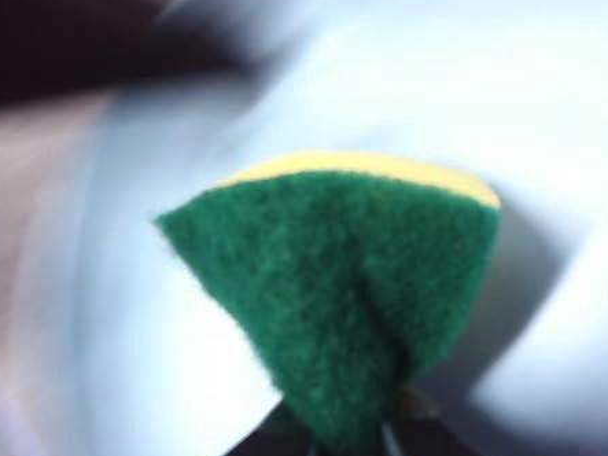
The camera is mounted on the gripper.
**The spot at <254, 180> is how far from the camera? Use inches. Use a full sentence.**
From where the picture was taken, the spot at <254, 180> is about 4.1 in away.

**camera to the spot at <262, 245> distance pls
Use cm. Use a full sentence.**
From the viewpoint of this photo, the spot at <262, 245> is 10.0 cm away.

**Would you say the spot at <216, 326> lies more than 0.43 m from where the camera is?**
no

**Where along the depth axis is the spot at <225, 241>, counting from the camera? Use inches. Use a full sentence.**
The camera sees the spot at <225, 241> at a depth of 4.1 in.

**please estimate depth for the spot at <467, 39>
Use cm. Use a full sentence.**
The camera is separated from the spot at <467, 39> by 15.1 cm.

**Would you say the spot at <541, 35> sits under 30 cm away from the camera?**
yes

